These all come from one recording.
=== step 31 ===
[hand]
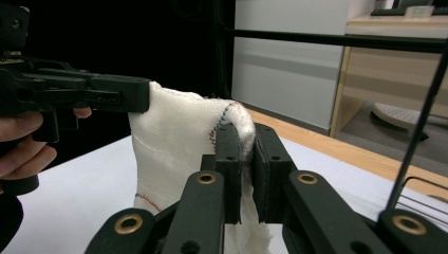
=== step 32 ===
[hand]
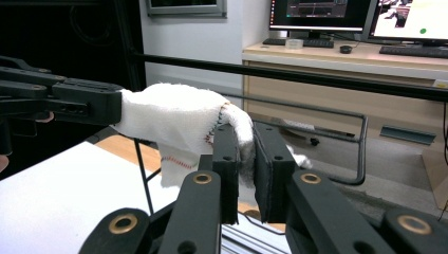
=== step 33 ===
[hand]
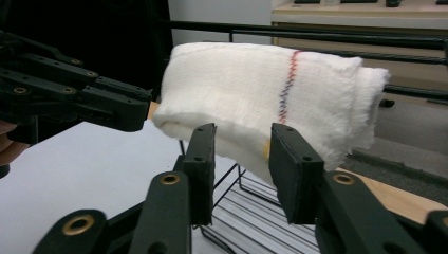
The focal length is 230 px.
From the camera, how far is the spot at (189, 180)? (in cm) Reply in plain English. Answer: The spot at (189, 180) sits 7.4 cm from the camera.
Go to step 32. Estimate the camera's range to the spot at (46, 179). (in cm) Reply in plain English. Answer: The range from the camera to the spot at (46, 179) is 54.4 cm.
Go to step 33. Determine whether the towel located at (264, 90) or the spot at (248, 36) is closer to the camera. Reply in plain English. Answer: Out of the towel located at (264, 90) and the spot at (248, 36), closest to the camera is the towel located at (264, 90).
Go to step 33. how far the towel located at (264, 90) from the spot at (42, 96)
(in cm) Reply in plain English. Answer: A straight line from the towel located at (264, 90) to the spot at (42, 96) would be 13.3 cm long.
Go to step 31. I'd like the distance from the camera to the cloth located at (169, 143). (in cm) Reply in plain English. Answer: The depth of the cloth located at (169, 143) is 17.3 cm.
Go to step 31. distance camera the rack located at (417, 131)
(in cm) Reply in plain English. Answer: The camera is separated from the rack located at (417, 131) by 18.0 cm.
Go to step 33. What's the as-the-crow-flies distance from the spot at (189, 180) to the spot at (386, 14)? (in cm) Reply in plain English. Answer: The estimated distance from the spot at (386, 14) to the spot at (189, 180) is 129.6 cm.
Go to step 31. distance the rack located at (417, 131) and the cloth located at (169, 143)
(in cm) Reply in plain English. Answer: The direct distance between the rack located at (417, 131) and the cloth located at (169, 143) works out to 19.4 cm.
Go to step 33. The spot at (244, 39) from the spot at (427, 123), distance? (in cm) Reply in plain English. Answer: Taking depth into account, the spot at (244, 39) and the spot at (427, 123) are 134.3 cm apart.
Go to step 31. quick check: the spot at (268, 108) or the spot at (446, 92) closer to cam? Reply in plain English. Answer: Between the spot at (268, 108) and the spot at (446, 92), the one that comes first in depth is the spot at (446, 92).
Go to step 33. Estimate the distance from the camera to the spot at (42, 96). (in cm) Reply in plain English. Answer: The image puts the spot at (42, 96) at a depth of 13.2 cm.
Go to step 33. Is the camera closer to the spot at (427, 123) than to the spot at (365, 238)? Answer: no
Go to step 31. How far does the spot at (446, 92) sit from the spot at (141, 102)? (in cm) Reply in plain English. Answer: Taking depth into account, the spot at (141, 102) and the spot at (446, 92) are 144.5 cm apart.
